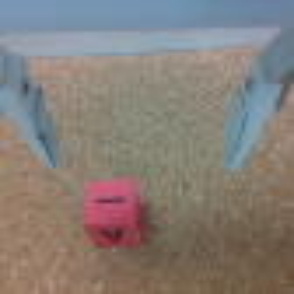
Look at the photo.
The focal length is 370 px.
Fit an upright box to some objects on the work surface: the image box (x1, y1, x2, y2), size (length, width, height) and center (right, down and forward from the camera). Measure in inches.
- red cube: [84, 178, 144, 248]; [1.4, 1.4, 1.4]; [-0.9, 1.9, 10.3] in

